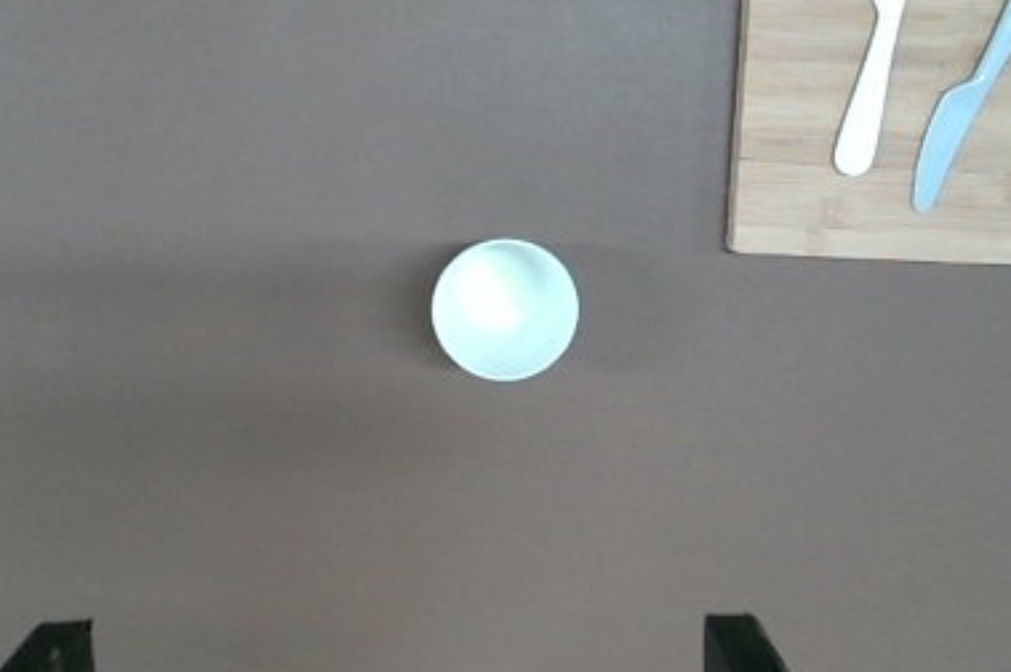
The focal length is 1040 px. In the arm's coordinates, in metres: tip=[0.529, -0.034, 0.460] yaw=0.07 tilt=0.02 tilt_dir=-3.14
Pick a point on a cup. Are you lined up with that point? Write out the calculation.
Cup: at (505, 300)
Where the gripper would land: (456, 278)
Error right in the image ≈ 0.027 m
Error up in the image ≈ -0.014 m
Image right, in the arm's axes = (cos(yaw), sin(yaw)) = (cos(0.07), sin(0.07)) = (0.998, 0.070)
Image up, in the arm's axes = (-sin(yaw), cos(yaw)) = (-0.070, 0.998)
Move = error right · image right + error up · image up = 0.027 · (0.998, 0.070) + (-0.014) · (-0.070, 0.998) = (0.028, -0.012) m
Goal = tip + move = (0.529, -0.034) + (0.028, -0.012) = (0.557, -0.046) m
Length of the move = √(0.028² + (-0.012)²) = 0.030 m
Lined up (within 0.02 m)? 0.030 ≥ 0.02, so no
